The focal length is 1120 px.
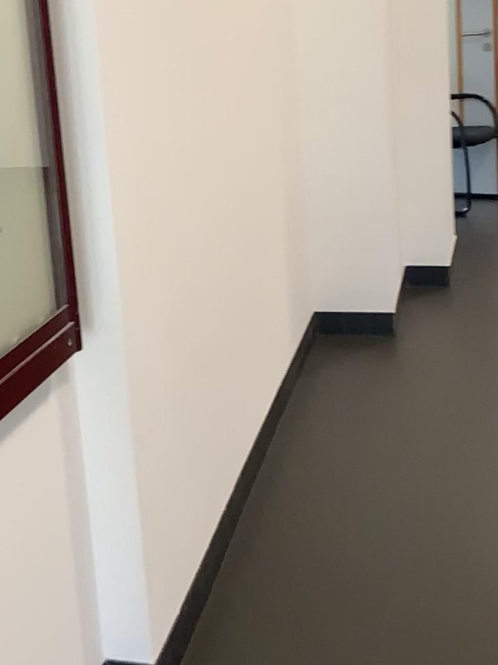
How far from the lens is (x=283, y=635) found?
261cm

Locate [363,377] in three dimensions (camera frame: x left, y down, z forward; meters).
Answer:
(-0.41, 0.16, 4.11)

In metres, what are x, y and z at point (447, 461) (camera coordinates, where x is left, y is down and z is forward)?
(-0.58, 0.37, 3.43)

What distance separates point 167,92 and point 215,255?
584 millimetres

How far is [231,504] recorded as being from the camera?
10.3ft

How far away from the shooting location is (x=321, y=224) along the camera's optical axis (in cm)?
441

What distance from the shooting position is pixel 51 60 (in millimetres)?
1996

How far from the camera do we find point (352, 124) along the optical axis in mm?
4383

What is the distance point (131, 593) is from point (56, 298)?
2.14 feet

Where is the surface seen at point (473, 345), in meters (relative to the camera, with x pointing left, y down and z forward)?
(-0.86, 0.05, 4.40)

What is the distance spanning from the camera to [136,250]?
90.6 inches

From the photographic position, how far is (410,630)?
2612 millimetres

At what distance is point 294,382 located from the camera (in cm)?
404

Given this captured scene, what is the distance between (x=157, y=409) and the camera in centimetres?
245
